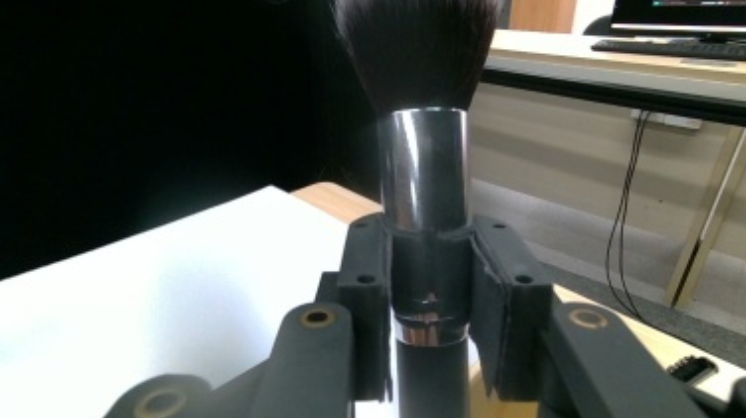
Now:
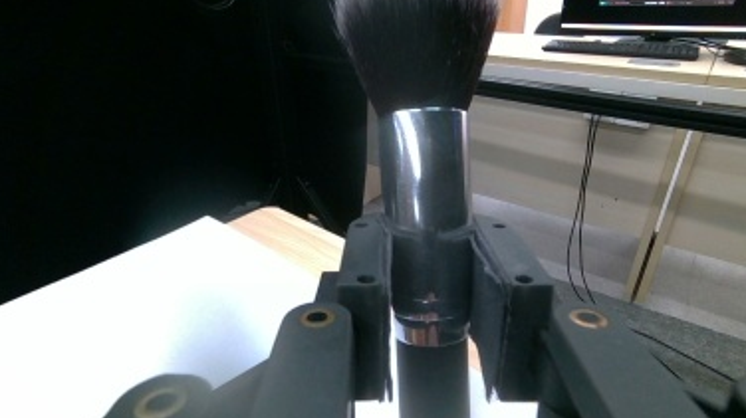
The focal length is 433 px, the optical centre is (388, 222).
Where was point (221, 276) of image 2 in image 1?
[287, 235]
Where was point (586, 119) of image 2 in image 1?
[633, 119]
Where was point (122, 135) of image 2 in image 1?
[185, 119]
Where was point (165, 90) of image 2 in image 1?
[226, 78]
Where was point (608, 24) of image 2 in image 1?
[661, 25]
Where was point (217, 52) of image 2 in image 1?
[274, 45]
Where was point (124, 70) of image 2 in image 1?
[191, 58]
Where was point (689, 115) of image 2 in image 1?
[737, 111]
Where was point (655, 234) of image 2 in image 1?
[700, 241]
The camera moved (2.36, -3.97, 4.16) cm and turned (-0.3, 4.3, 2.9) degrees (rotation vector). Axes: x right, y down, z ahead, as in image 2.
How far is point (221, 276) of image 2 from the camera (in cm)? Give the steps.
Same point in image 1: (287, 235)
Lens distortion: small
With the camera's turn undone = (287, 235) rotated by (0.3, -4.3, -2.9) degrees = (253, 239)
Shift in y = 239 − 276 = -37 px
Pixels from centre = 239 − 222 = 17 px
Depth = (focal length × move down − pixels from centre × move ahead) ÷ shift = (433 × (-3.97) − 17 × 4.16) ÷ (-37) = (-1719.01 − 70.72) ÷ (-37) = -1789.73 ÷ (-37) = 48.4 cm
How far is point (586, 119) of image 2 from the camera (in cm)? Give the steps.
Same point in image 1: (633, 119)
Lens distortion: small
With the camera's turn undone = (633, 119) rotated by (0.3, -4.3, -2.9) degrees = (587, 110)
Shift in y = 110 − 119 = -9 px, too small to triangulate
Estimated depth ≈ 125.3 cm
